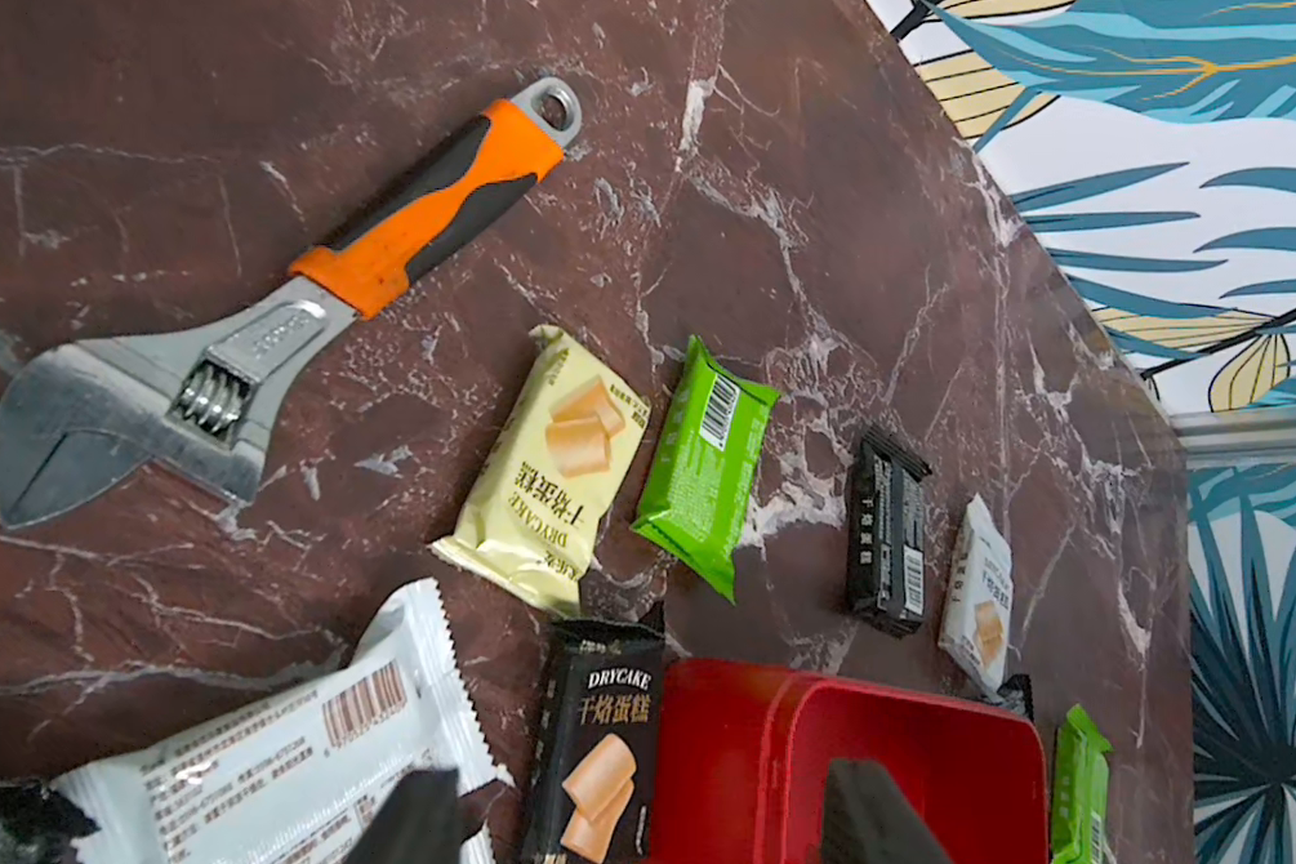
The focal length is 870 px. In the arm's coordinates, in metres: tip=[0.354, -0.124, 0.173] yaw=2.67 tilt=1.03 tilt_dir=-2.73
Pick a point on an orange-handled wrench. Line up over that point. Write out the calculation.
Orange-handled wrench: at (261, 353)
Going straight down, the gripper lands at: (142, 671)
Error right in the picture ≈ 0.015 m
Error up in the picture ≈ 0.070 m
Picture right, in the arm's axes = (cos(yaw), sin(yaw)) = (cos(2.67), sin(2.67)) = (-0.891, 0.454)
Picture up, in the arm's axes = (-sin(yaw), cos(yaw)) = (-0.454, -0.891)
Move = error right × picture right + error up × picture up = 0.015 × (-0.891, 0.454) + 0.070 × (-0.454, -0.891) = (-0.045, -0.056) m
New position = tip + move = (0.354, -0.124) + (-0.045, -0.056) = (0.309, -0.180) m
Distance to move = √((-0.045)² + (-0.056)²) = 0.072 m
Lined up before the move (within 0.02 m)? 0.072 ≥ 0.02, so no
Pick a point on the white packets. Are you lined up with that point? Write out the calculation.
White packets: at (261, 785)
Going straight down, the gripper lands at: (142, 671)
Error right in the picture ≈ 0.023 m
Error up in the picture ≈ -0.024 m
Picture right, in the arm's axes = (cos(yaw), sin(yaw)) = (cos(2.67), sin(2.67)) = (-0.891, 0.454)
Picture up, in the arm's axes = (-sin(yaw), cos(yaw)) = (-0.454, -0.891)
Move = error right × picture right + error up × picture up = 0.023 × (-0.891, 0.454) + (-0.024) × (-0.454, -0.891) = (-0.010, 0.032) m
New position = tip + move = (0.354, -0.124) + (-0.010, 0.032) = (0.344, -0.092) m
Distance to move = √((-0.010)² + 0.032²) = 0.034 m
Lined up (within 0.02 m)? 0.034 ≥ 0.02, so no
